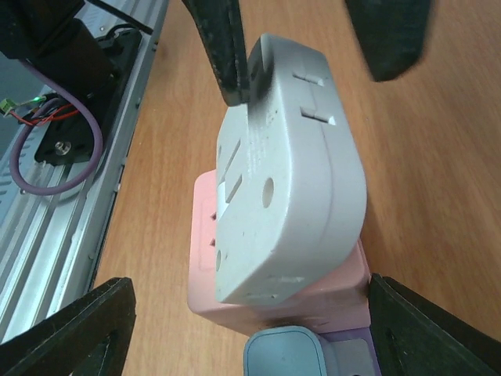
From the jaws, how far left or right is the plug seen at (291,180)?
0.8 cm right to line up with the plug seen at (291,180).
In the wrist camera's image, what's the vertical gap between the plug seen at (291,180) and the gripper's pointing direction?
4.8 cm up in the wrist view.
